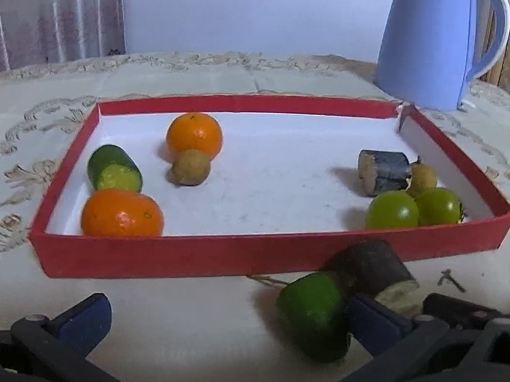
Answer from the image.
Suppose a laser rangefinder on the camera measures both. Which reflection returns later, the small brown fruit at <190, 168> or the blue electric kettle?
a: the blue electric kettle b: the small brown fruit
a: the blue electric kettle
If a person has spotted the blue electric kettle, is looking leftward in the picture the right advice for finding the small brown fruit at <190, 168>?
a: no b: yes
b: yes
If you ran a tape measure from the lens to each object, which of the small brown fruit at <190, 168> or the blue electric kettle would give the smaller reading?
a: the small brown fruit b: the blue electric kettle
a: the small brown fruit
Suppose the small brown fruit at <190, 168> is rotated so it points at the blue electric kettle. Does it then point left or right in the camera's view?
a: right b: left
a: right
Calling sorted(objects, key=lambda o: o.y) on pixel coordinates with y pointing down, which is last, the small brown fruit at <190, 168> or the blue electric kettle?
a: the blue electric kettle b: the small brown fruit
b: the small brown fruit
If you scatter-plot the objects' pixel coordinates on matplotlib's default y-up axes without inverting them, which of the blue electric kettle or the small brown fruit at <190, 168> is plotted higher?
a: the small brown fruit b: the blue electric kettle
a: the small brown fruit
